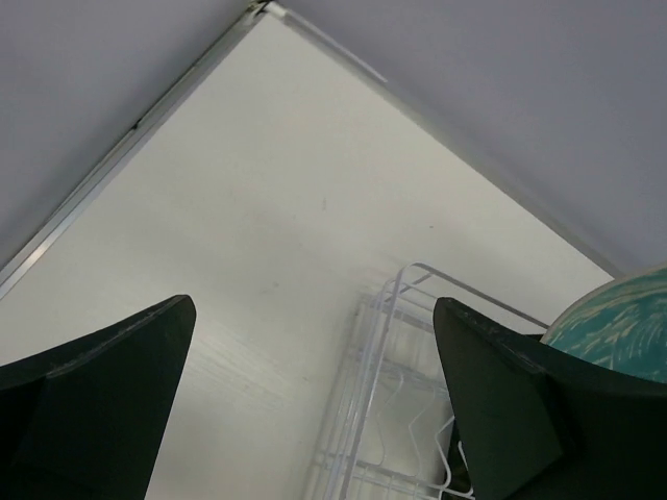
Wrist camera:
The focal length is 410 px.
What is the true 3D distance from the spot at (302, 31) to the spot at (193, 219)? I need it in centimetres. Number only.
30.5
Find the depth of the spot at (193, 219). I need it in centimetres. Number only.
41.6
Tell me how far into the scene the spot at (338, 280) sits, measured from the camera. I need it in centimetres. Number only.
45.5
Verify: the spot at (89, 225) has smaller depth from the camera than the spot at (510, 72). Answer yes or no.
Yes.
